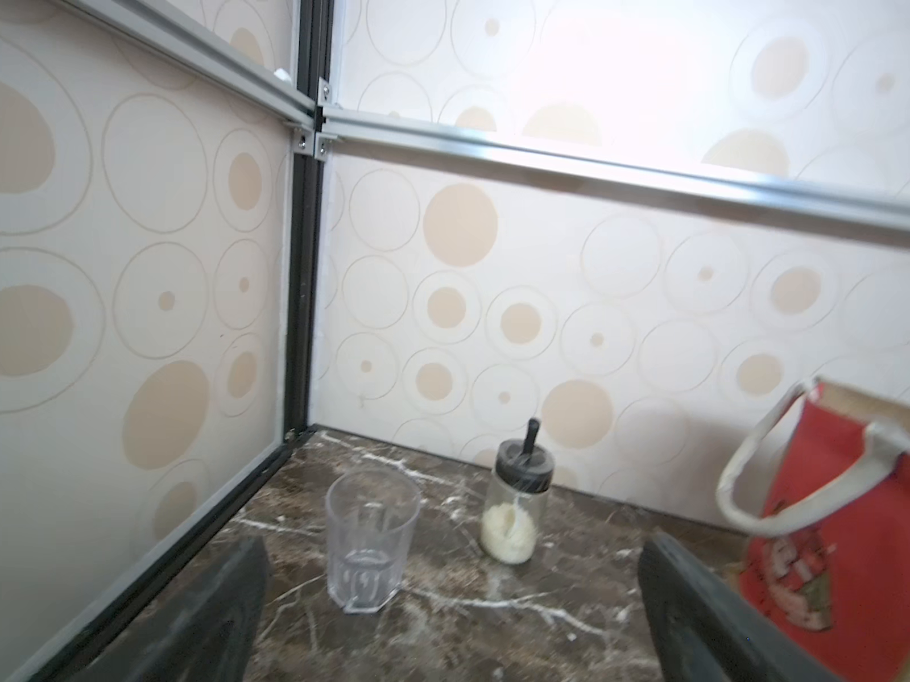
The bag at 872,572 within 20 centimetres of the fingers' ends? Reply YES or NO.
NO

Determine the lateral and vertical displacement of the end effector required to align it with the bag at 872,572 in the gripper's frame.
29.1 centimetres to the right; 16.5 centimetres down

